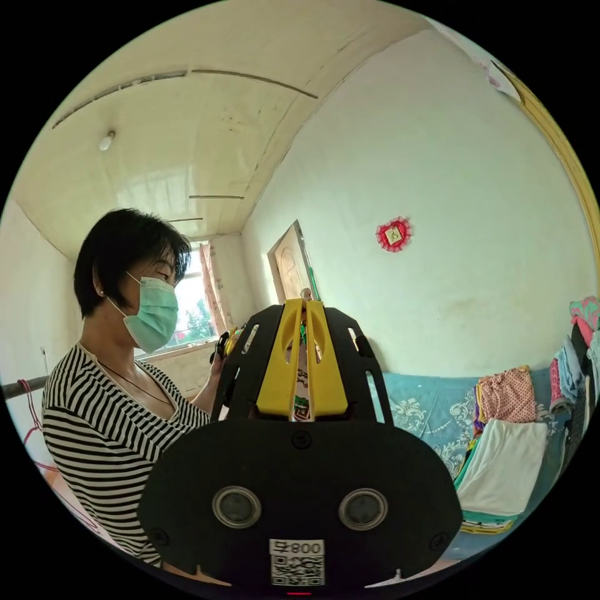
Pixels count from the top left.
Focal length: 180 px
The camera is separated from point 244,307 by 4.1 m.
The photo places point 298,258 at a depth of 2.4 m.
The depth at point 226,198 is 2.8 m.
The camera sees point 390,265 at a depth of 1.3 m.
